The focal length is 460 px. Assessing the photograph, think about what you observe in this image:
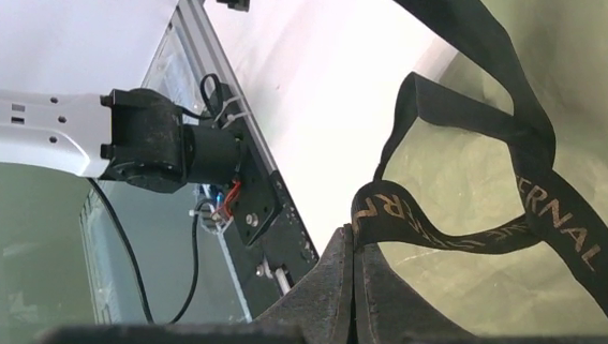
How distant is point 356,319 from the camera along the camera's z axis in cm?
7.9

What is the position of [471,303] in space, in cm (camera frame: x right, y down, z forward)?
(9.9, 7.8, 26.2)

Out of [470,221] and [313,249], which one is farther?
[313,249]

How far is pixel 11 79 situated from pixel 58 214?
56.9cm

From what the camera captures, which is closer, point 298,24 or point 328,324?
point 328,324

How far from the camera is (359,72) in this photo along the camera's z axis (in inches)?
15.69

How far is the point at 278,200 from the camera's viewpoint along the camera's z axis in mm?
468

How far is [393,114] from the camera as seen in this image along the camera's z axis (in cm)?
36.4

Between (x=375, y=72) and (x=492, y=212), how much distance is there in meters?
0.176

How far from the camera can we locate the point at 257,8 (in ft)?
1.772

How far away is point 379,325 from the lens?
73mm

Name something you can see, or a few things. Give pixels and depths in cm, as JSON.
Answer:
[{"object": "rail", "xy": [197, 21], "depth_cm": 65.1}, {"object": "lettered ribbon", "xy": [565, 233], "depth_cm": 18.7}]

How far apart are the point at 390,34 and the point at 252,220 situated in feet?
0.756

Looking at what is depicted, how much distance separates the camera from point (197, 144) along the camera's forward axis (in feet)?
1.574

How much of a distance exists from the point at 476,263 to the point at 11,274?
1175 millimetres

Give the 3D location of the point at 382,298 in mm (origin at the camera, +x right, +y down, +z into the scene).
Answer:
(15, 24, 88)

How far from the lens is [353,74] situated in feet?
1.329
